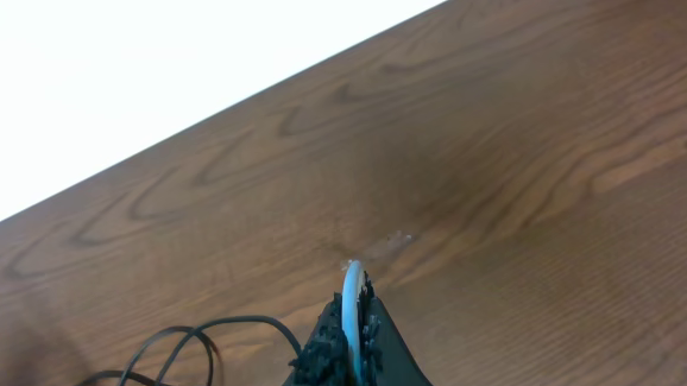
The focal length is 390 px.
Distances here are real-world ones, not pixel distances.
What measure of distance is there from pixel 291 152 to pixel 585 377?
15.47 inches

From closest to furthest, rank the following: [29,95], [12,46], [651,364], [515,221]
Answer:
[651,364], [515,221], [12,46], [29,95]

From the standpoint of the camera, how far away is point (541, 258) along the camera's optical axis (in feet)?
1.215

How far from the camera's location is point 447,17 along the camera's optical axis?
546mm

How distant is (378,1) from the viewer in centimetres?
53.0

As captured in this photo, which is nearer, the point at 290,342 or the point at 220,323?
the point at 290,342

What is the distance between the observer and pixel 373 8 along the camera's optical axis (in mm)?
536

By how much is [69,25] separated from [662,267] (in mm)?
642

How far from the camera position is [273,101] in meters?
0.563

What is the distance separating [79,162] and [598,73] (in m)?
0.706

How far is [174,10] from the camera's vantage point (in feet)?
1.461

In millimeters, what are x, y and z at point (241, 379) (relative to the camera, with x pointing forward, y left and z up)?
(395, 105, -193)

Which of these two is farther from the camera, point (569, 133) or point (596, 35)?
point (596, 35)

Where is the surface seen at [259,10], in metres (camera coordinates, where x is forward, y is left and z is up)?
(0.482, 0.105, 0.229)

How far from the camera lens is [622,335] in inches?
12.81

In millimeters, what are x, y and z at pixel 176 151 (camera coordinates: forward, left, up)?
(571, 247, 61)

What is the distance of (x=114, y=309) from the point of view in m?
0.475

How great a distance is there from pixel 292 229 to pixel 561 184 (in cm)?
29.8

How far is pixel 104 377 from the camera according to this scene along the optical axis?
0.438 meters

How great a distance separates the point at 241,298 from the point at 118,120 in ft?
1.030

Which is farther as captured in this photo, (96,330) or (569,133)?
(96,330)

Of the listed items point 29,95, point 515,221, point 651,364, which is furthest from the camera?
point 29,95

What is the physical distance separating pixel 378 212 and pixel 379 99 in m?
0.164
